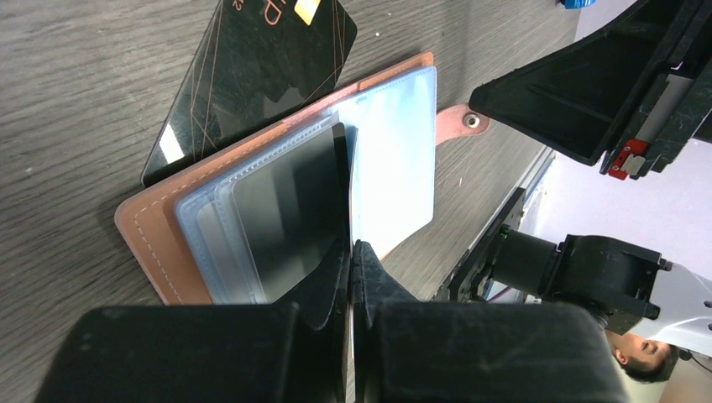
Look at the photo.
(1) Of the spot at pixel (574,264) and the spot at pixel (588,23), which sits deeper in the scene?
Solution: The spot at pixel (588,23)
(2) how far apart the spot at pixel (192,70) and the spot at pixel (588,23)
Solution: About 56.4 cm
(3) Estimate how far from the lens the spot at pixel (367,118) is.
Solution: About 15.6 cm
(4) Where along the depth axis is the spot at pixel (286,313), counting from the camera?
Solution: About 3.5 cm
(5) Is the spot at pixel (46,209) more remote from the camera than the spot at pixel (226,282)? Answer yes or no.
Solution: No
